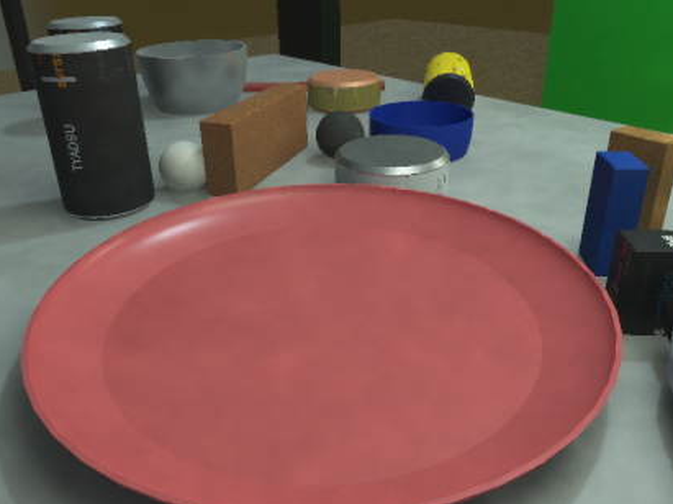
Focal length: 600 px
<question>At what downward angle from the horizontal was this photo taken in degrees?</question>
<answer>28</answer>
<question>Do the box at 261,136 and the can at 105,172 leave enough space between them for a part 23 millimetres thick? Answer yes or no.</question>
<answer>Yes</answer>
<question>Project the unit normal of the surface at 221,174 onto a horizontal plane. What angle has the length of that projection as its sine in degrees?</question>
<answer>90</answer>
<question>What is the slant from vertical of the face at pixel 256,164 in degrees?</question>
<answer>0</answer>
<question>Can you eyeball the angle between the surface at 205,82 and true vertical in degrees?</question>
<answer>11</answer>
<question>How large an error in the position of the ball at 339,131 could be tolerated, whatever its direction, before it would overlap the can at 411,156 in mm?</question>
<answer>29</answer>
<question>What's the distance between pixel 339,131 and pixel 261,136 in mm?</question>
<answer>71</answer>
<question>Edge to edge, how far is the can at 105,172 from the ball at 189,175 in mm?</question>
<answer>6</answer>
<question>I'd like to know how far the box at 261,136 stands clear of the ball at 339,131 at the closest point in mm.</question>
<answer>20</answer>
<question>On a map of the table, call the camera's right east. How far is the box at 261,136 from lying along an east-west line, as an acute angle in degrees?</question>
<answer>69</answer>
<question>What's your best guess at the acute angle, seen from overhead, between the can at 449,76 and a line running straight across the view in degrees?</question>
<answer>81</answer>
